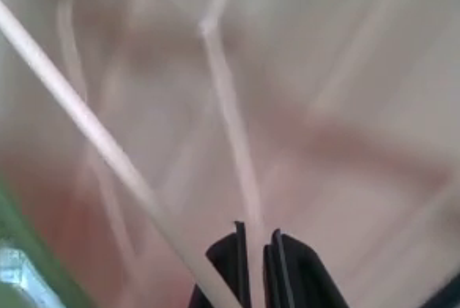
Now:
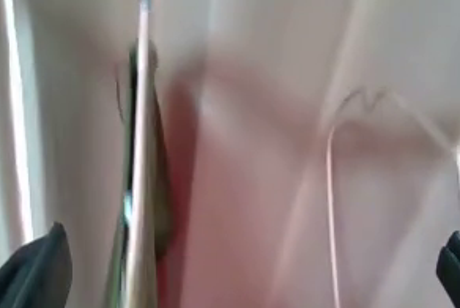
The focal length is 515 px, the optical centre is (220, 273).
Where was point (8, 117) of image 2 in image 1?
out of view
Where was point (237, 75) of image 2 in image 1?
out of view
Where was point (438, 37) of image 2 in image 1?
out of view
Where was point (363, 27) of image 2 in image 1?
out of view
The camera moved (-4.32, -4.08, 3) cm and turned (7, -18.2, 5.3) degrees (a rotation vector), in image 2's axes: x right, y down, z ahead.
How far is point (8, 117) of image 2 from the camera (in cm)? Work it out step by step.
In image 1: out of view, so can't triangulate
Depth: about 47.1 cm
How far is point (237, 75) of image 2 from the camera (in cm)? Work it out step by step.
In image 1: out of view, so can't triangulate
Depth: about 40.1 cm
